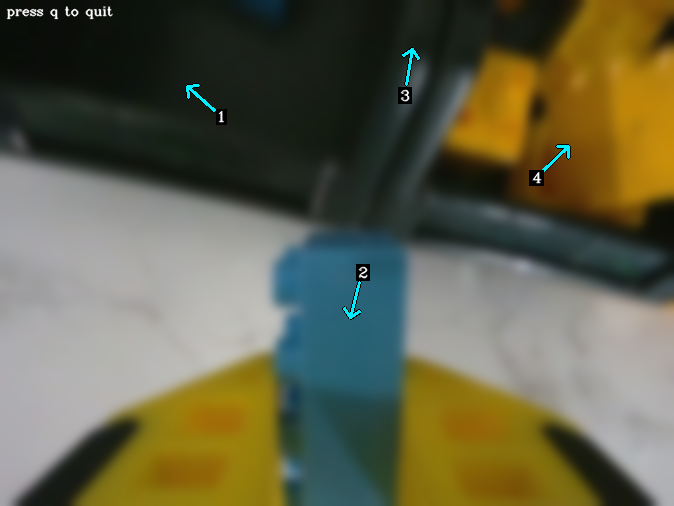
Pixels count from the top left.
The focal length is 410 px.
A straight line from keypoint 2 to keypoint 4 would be 114 mm long.
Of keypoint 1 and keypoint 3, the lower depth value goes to keypoint 3.
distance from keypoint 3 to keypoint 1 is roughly 100 mm
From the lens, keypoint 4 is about 141 mm away.
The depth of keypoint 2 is 72 mm.
